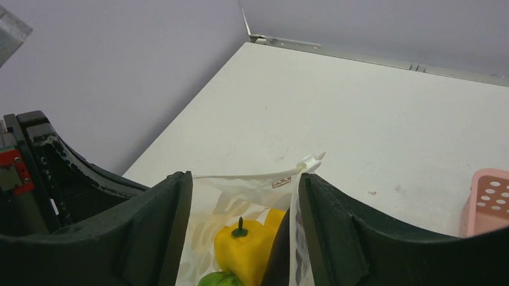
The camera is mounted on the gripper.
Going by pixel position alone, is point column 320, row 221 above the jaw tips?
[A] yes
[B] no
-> B
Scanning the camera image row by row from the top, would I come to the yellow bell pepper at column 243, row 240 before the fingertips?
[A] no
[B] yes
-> A
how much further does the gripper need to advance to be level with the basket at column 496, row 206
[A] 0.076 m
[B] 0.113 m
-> A
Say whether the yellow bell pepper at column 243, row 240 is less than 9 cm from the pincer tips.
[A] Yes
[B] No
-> B
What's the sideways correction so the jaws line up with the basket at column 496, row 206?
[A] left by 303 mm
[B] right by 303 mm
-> B
